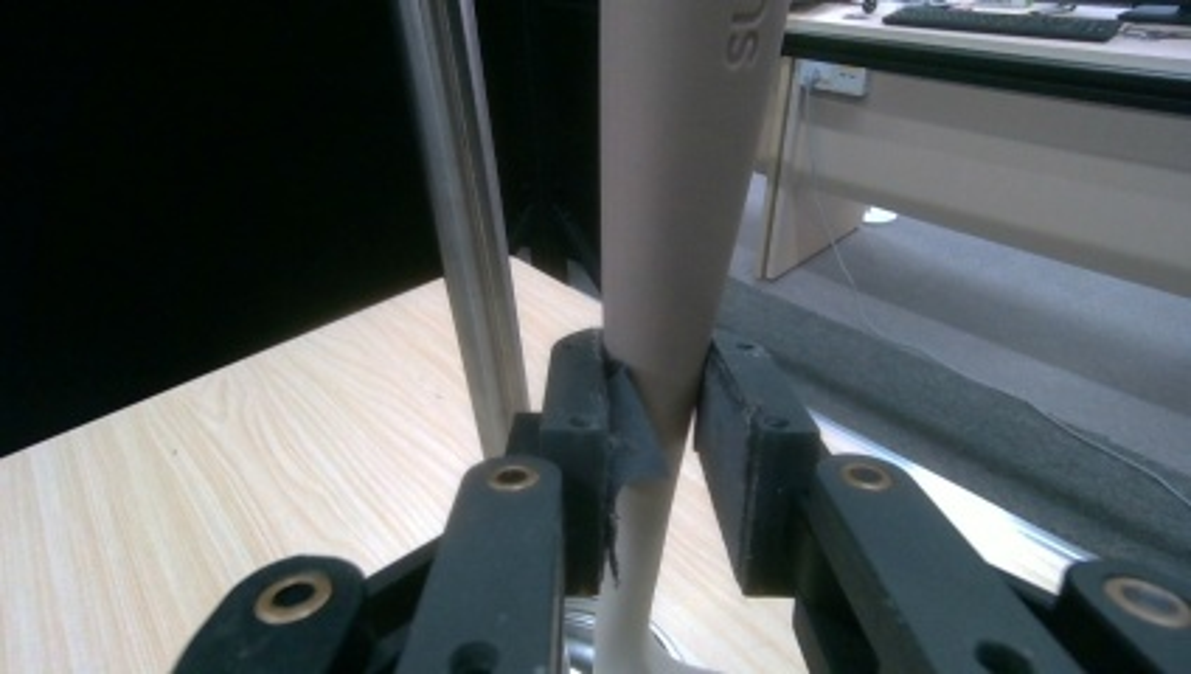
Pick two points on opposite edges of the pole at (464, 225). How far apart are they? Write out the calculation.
Physical span ≈ 1.7 cm
Endpoints: (435, 230), (502, 219)
Span in the image = √((502 - 435)² + (230 - 219)²) = 68 px
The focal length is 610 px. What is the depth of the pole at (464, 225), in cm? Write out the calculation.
Distance = focal length · physical span / span in the image = 610 · 1.7 / 68 = 15.2 cm
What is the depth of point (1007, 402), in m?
1.507
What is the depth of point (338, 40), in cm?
76.7
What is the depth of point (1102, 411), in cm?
146.6
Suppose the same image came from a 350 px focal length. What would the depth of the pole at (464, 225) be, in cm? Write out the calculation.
Distance = focal length · physical span / span in the image = 350 · 1.7 / 68 = 8.8 cm
